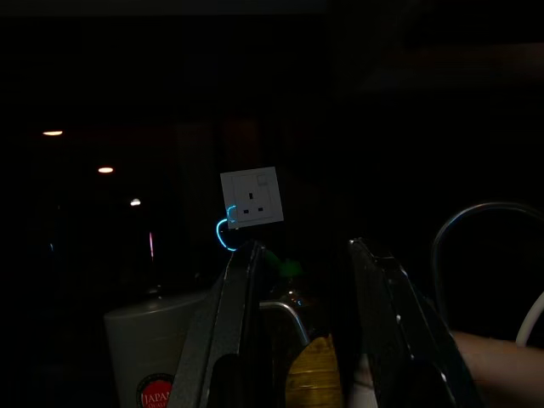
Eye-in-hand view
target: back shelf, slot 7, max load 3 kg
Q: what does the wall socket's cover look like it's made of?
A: it looks like it's made of white plastic.
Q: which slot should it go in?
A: it should go in slot 7.
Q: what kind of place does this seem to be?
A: a dim indoor room
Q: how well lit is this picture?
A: it's very dark, with most of the background lost in black.
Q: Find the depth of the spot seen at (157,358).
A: 340 millimeters from the camera.
